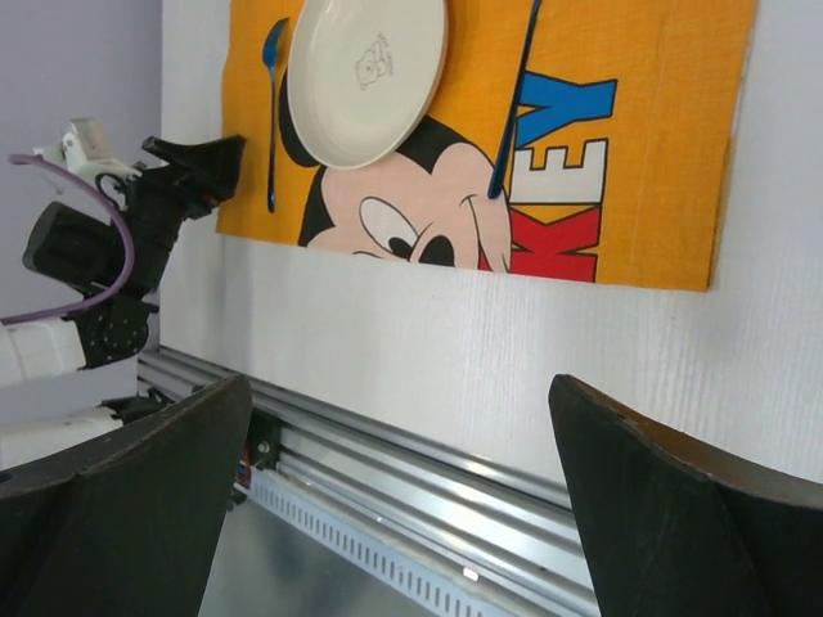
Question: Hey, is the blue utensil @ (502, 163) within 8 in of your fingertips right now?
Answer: No.

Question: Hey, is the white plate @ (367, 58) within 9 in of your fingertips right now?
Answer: No.

